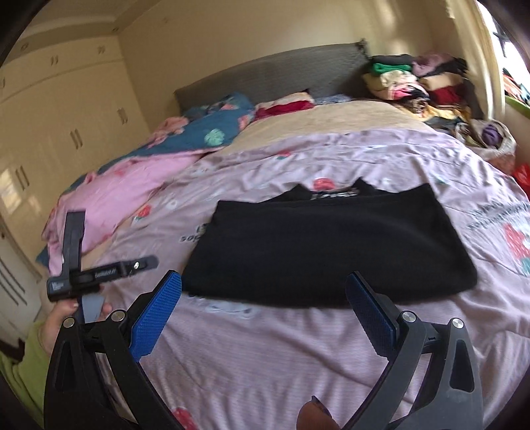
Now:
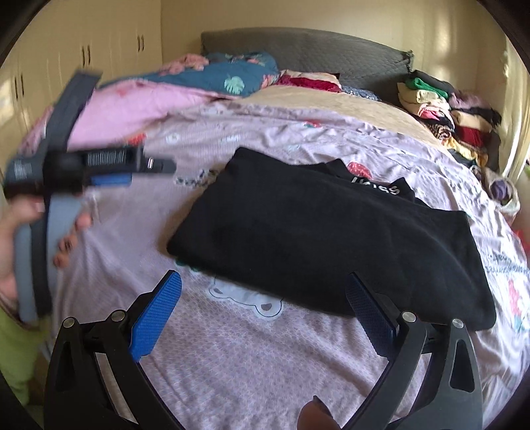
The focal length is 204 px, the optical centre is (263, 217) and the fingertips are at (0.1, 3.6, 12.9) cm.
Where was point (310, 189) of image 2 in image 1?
[271, 218]
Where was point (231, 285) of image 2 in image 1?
[224, 302]
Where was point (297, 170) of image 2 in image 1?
[263, 206]
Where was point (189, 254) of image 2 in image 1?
[194, 288]
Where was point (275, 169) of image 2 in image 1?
[246, 211]
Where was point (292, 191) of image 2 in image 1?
[259, 224]
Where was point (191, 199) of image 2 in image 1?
[193, 250]
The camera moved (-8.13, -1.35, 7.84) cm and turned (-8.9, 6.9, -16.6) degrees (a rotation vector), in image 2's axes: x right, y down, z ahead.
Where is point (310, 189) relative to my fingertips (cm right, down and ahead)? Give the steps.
Same point in image 1: (271, 218)
Lens distortion: small
Without the rotation = (271, 218) rotated by (8.9, -6.9, 16.6) degrees = (251, 185)
Parallax in x = 251 - 310 = -59 px
Pixels from centre = 251 - 263 = -12 px
Depth = (focal length * move right - pixels from centre * move ahead) / parallax = (204 * (-8.13) - (-12) * 7.84) / (-59) = (-1658.52 - (-94.08)) / (-59) = -1564.44 / (-59) = 26.5 cm
Right of the camera: about 6.3 cm
Down from the camera: about -3.8 cm
From the fingertips = (right, down, depth) - fingertips = (6.3, -3.8, 26.5) - (0.1, 3.6, 12.9) = (6.2, -7.4, 13.6) cm
Would closing now pinch that exact spot? no
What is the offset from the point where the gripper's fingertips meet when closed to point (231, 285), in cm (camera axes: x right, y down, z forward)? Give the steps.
Same point in image 1: (224, 302)
Lens distortion: too large to triangulate
Depth: about 18.5 cm
Right of the camera: about -3.0 cm
Down from the camera: about 6.6 cm
From the fingertips = (right, down, depth) - fingertips = (-3.0, 6.6, 18.5) - (0.1, 3.6, 12.9) = (-3.1, 3.0, 5.6) cm
Would closing now pinch that exact spot? no
